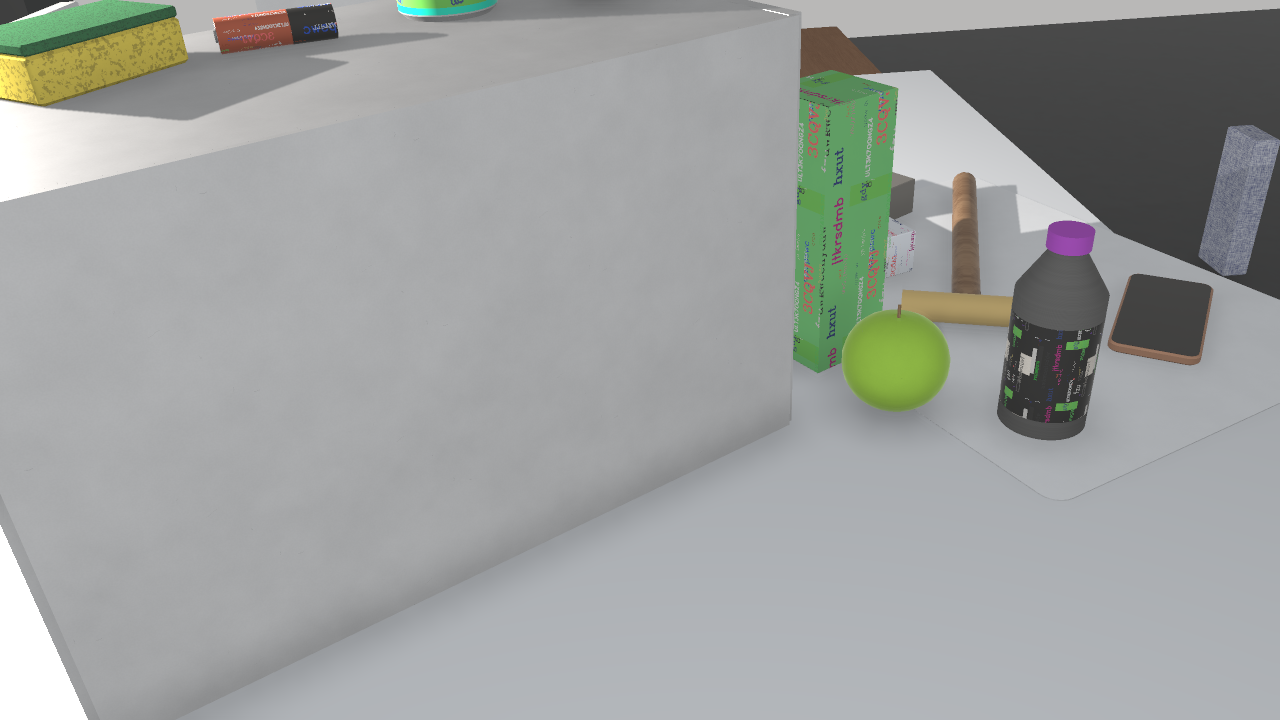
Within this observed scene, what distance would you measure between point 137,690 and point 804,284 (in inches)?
21.22

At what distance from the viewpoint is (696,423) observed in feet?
2.453

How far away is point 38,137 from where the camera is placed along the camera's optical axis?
0.517 meters

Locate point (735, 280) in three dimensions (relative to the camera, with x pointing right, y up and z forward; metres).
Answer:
(0.064, 0.053, 0.715)

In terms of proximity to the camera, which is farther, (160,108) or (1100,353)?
(1100,353)

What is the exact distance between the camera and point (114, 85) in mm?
595

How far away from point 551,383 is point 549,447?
0.149ft

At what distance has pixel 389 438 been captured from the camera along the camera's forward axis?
0.601 meters

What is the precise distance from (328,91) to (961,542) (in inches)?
18.41

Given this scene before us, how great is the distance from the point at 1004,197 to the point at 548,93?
744 millimetres

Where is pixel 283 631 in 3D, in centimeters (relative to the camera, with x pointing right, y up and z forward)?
(-20.4, -15.5, 61.0)

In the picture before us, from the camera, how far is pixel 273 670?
2.023 feet

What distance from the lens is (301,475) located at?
22.72 inches

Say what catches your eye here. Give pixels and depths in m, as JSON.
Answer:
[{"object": "phone", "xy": [1162, 319], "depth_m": 0.901}, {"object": "sponge", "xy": [86, 49], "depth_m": 0.575}]

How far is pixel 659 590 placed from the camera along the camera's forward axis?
660 mm

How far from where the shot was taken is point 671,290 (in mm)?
684

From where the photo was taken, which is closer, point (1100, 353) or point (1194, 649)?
point (1194, 649)

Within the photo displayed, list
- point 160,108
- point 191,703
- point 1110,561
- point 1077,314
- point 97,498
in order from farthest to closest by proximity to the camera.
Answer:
1. point 1077,314
2. point 1110,561
3. point 191,703
4. point 160,108
5. point 97,498
